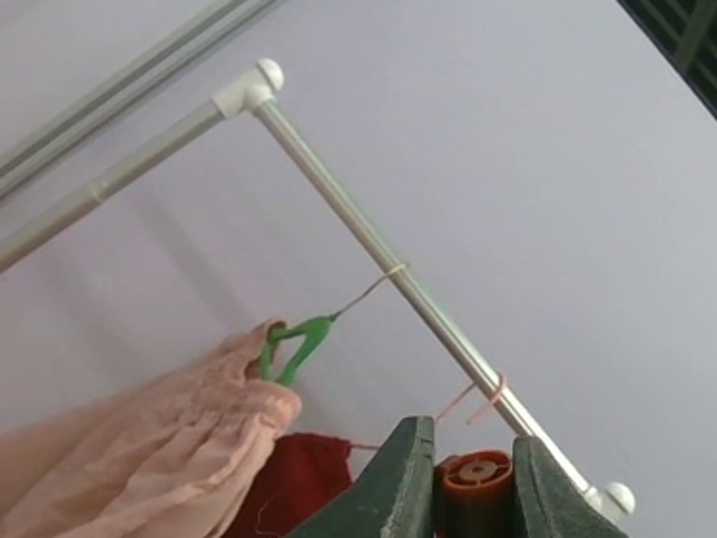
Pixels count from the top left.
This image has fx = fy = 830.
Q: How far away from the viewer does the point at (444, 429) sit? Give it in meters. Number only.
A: 0.818
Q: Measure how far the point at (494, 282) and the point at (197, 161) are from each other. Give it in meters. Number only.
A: 0.348
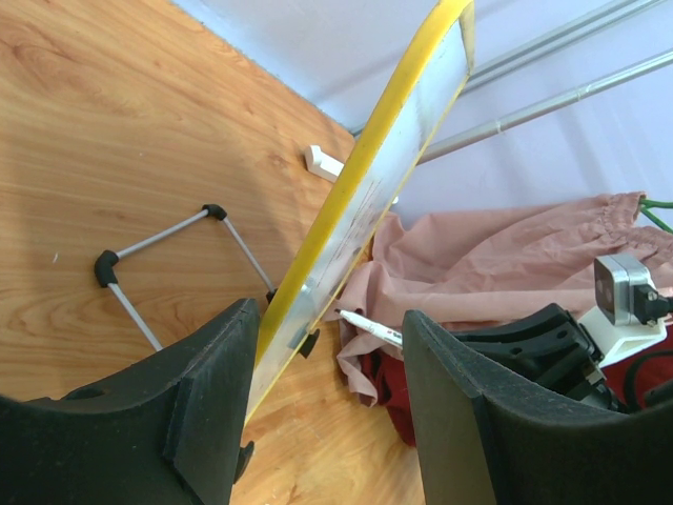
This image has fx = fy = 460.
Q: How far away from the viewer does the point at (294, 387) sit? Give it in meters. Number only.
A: 0.438
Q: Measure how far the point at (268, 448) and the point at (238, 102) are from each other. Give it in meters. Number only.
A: 0.379
